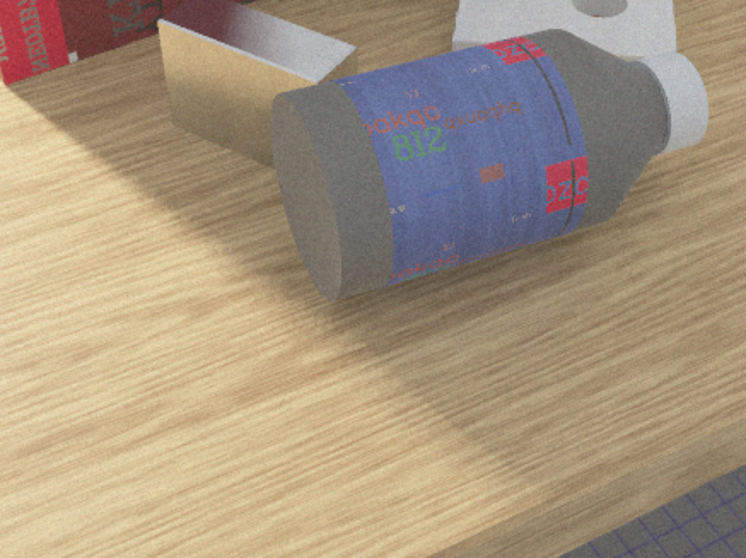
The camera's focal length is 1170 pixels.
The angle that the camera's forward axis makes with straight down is 44°.
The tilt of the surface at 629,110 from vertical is 35°.
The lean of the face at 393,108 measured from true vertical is 78°.
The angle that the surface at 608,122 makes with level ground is 48°.
